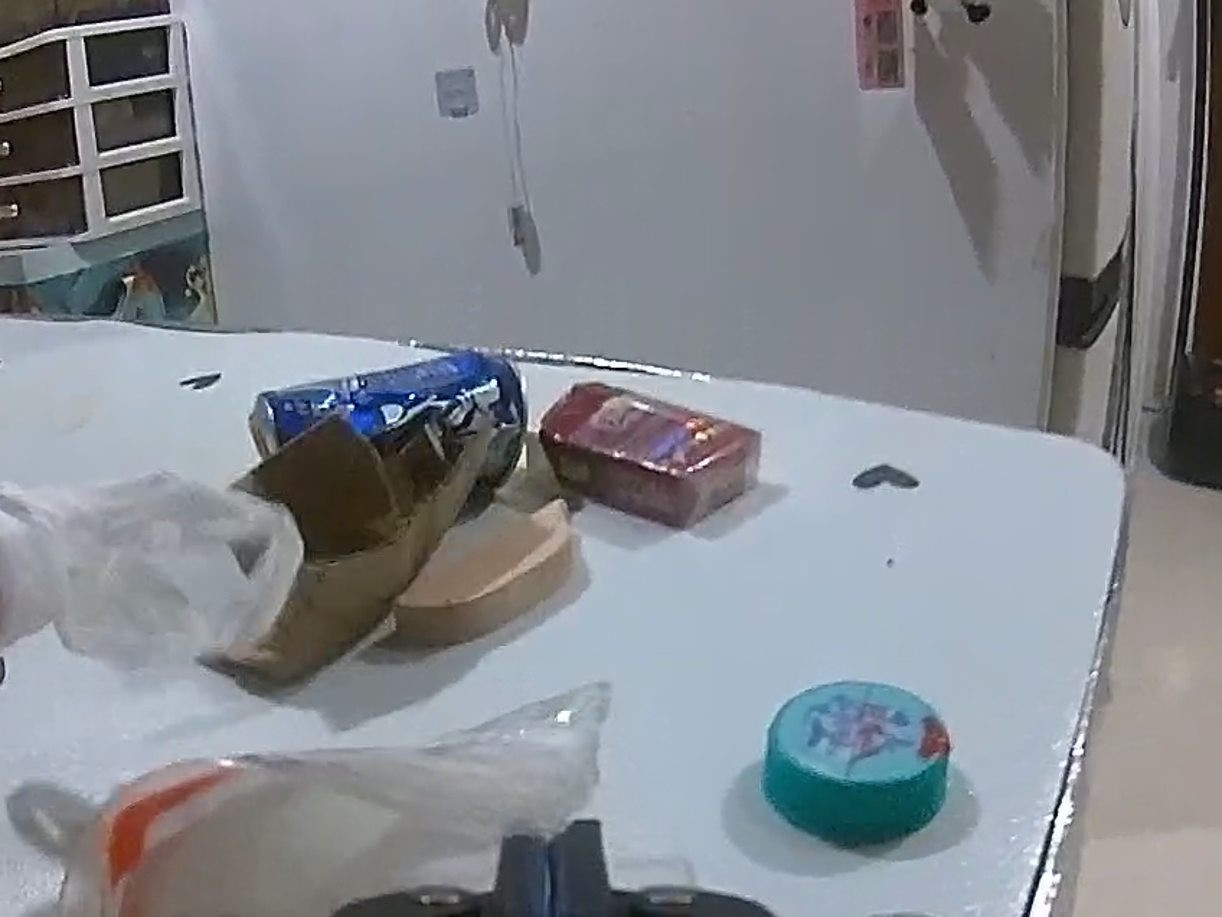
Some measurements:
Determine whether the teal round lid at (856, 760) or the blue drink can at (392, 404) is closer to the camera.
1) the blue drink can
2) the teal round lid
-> 2) the teal round lid
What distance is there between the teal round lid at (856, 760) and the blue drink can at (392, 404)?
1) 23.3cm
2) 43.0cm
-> 1) 23.3cm
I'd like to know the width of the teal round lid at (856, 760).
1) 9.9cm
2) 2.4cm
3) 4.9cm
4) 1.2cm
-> 3) 4.9cm
